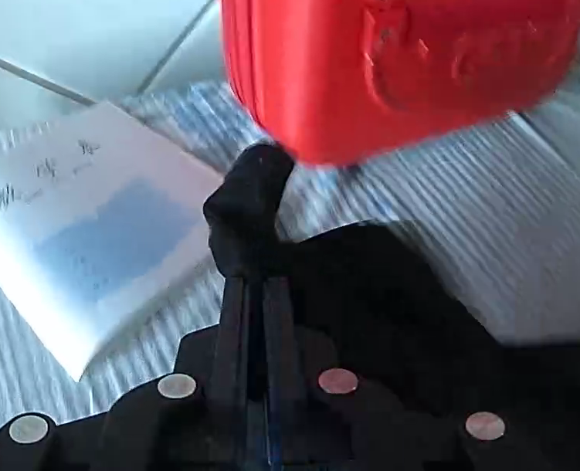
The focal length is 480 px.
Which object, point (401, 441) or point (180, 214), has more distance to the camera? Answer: point (180, 214)
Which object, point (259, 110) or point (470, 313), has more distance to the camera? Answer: point (259, 110)
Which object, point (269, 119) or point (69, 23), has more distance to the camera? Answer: point (69, 23)
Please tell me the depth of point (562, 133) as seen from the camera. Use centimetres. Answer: 36.9 centimeters
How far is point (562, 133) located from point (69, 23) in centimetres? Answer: 54.7 centimeters
